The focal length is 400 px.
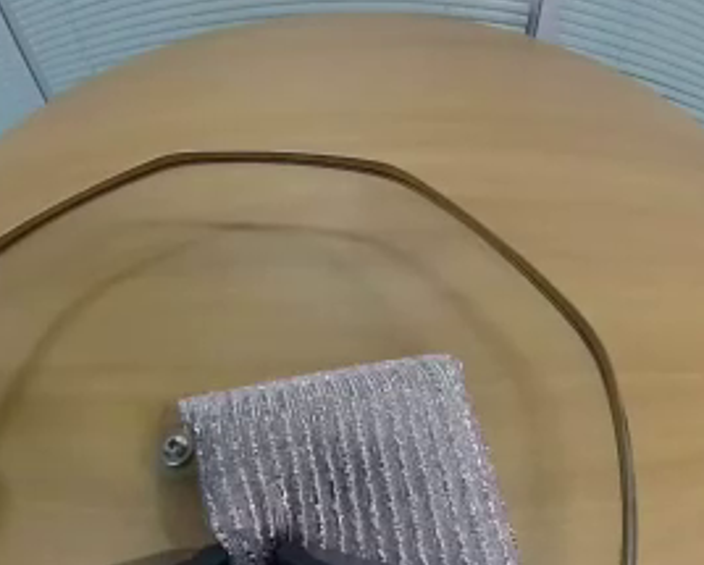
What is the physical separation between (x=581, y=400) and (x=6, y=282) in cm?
38.7

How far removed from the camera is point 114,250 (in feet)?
0.836

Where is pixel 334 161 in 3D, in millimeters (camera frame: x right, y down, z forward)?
(-12, -96, 321)

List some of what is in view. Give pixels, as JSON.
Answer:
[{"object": "silver mesh scrubber", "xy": [363, 463]}]

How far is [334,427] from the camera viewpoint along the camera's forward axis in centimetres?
11.8

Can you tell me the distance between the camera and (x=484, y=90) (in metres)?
0.432

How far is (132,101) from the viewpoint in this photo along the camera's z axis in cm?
44.0

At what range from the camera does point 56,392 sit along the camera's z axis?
6.95 inches

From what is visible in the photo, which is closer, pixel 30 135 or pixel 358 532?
pixel 358 532

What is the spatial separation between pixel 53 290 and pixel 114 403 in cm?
11.8

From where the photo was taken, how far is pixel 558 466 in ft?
0.546

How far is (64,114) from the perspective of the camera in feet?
1.448

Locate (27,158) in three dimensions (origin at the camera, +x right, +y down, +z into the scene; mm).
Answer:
(-365, -165, 367)

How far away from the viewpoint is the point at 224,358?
0.644 ft

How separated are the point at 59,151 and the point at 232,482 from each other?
0.448m

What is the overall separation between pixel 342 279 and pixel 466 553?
16.0 cm

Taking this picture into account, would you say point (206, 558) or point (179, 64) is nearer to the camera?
point (206, 558)

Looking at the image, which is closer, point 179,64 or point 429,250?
point 429,250
